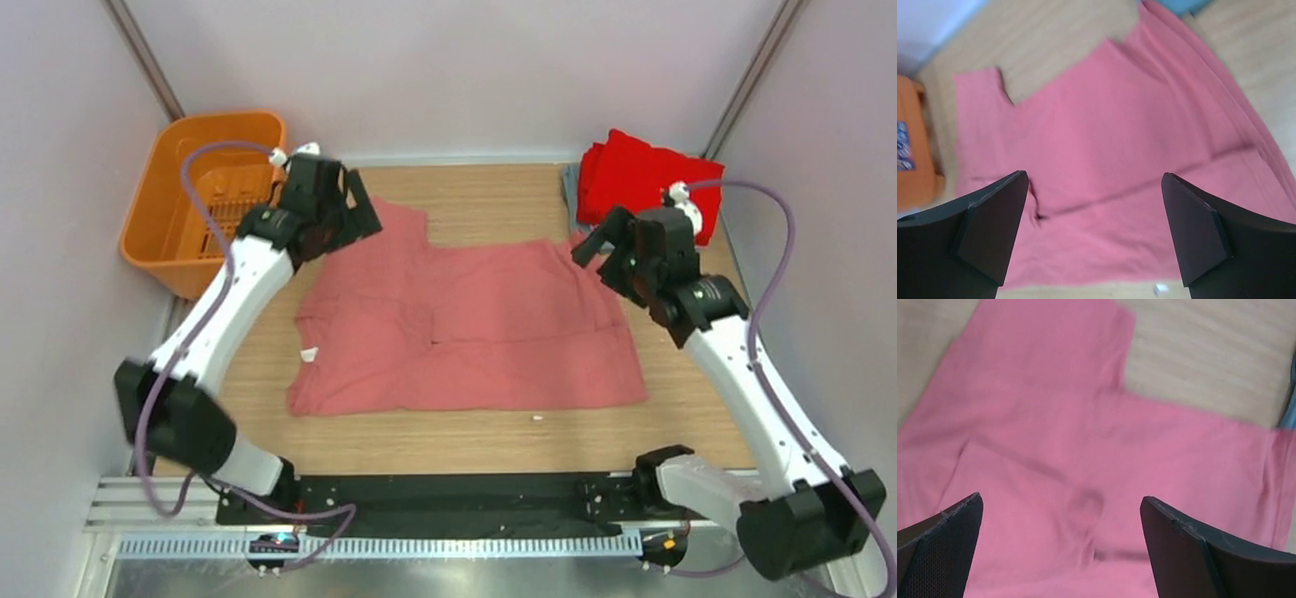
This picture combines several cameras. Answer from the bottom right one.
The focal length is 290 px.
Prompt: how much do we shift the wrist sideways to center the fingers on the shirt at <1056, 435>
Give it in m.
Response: Left 0.013m

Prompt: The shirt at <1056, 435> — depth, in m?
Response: 0.356m

